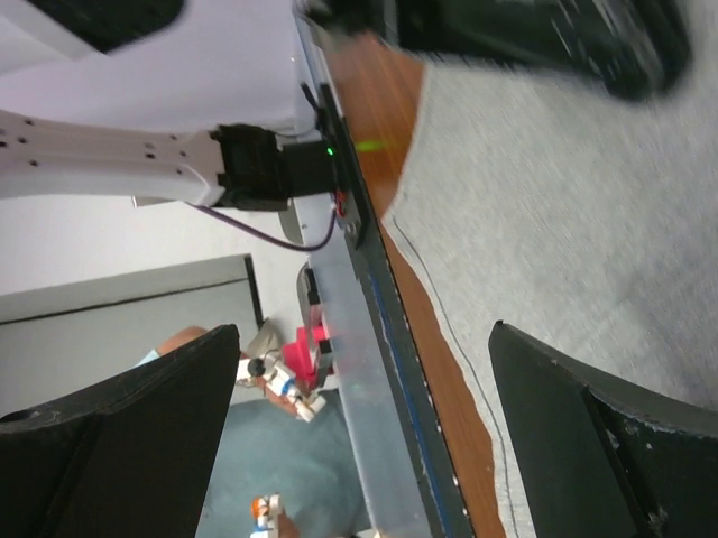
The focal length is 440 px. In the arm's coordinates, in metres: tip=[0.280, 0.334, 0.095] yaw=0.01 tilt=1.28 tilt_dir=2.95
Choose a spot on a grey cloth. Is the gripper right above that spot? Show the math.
Grey cloth: pixel (554, 210)
Going straight down, the gripper lands at: (583, 279)
Gap right in the image ~ -0.025 m
Gap up in the image ~ 0.017 m
Image right, in the arm's axes = (cos(yaw), sin(yaw)) = (cos(0.01), sin(0.01)) = (1.000, 0.010)
Image up, in the arm's axes = (-sin(yaw), cos(yaw)) = (-0.010, 1.000)
Move = gap right * image right + gap up * image up = -0.025 * (1.000, 0.010) + 0.017 * (-0.010, 1.000) = (-0.025, 0.017) m
New position = tip + move = (0.280, 0.334) + (-0.025, 0.017) = (0.255, 0.351) m
Length of the move = sqrt((-0.025)**2 + 0.017**2) = 0.030 m
Lined up (within 0.02 m)? 0.030 >= 0.02, so no
